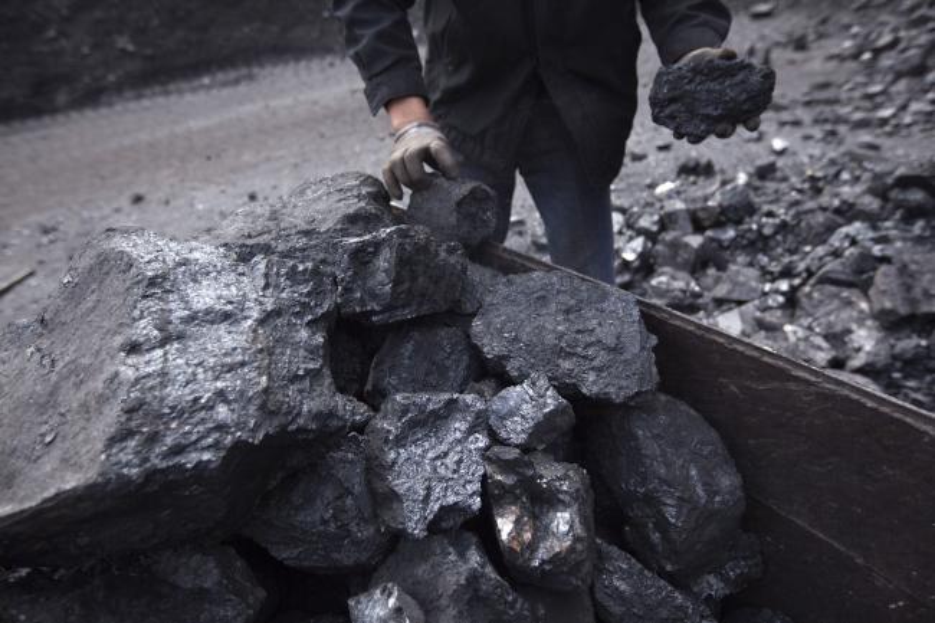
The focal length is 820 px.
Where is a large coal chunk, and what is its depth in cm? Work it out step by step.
Position in the image: (567, 335)
Endpoints: (481, 308), (655, 366)
Apparent size = √((655 − 481)² + (366 − 308)²) = 183 px
True size ≈ 27.3 cm
Depth = focal length × true size ÷ apparent size = 820 × 27.3 ÷ 183 = 122.3 cm
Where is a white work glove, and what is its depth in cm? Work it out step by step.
Position in the image: (417, 156)
Endpoints: (387, 186), (443, 134)
Apparent size = √((443 − 387)² + (186 − 134)²) = 76 px
True size ≈ 13.1 cm
Depth = focal length × true size ÷ apparent size = 820 × 13.1 ÷ 76 = 141.3 cm
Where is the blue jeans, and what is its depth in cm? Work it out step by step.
Position in the image: (557, 194)
Endpoints: (522, 135), (610, 282)
Apparent size = √((610 − 522)² + (282 − 135)²) = 171 px
True size ≈ 35.1 cm
Depth = focal length × true size ÷ apparent size = 820 × 35.1 ÷ 171 = 168.3 cm
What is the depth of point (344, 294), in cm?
119.3
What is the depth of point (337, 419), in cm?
102.8
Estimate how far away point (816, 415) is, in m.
1.126
